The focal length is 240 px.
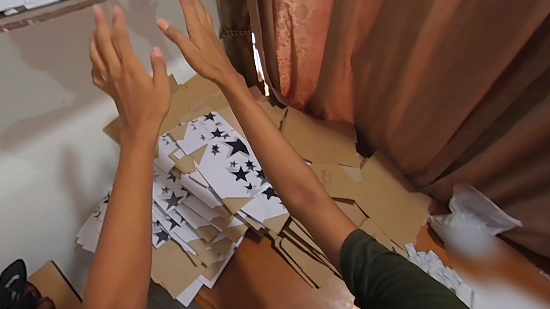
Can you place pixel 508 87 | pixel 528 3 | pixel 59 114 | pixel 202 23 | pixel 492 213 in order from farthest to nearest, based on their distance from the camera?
pixel 492 213, pixel 59 114, pixel 508 87, pixel 528 3, pixel 202 23

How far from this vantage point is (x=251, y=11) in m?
0.80

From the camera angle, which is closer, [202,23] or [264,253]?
[202,23]

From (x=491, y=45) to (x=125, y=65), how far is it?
70.0cm

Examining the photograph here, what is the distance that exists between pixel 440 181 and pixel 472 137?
0.26m

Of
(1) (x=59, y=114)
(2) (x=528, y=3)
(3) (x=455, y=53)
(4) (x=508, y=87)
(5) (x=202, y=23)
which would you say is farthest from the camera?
(1) (x=59, y=114)

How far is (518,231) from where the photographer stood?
2.720 feet

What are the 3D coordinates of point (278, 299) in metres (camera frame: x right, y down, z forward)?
(0.012, 0.461, 0.756)

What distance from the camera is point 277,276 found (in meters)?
0.79

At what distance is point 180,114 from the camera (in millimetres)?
1006

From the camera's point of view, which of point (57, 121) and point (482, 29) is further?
point (57, 121)

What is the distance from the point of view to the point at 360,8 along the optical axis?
64.6 cm

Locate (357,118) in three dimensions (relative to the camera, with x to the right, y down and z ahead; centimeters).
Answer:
(33.4, -14.8, 97.0)

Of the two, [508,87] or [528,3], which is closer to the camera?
[528,3]

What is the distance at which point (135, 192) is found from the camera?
1.076ft

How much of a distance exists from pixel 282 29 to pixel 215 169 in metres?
0.55

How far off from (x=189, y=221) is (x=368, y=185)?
25.53 inches

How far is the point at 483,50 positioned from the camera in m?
0.53

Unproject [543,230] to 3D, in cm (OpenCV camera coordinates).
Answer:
(87.0, 24.7, 77.1)

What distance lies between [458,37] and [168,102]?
2.174 ft

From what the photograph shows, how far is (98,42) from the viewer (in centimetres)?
33.3

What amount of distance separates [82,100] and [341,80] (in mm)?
849

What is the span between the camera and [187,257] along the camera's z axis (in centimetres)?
78.7
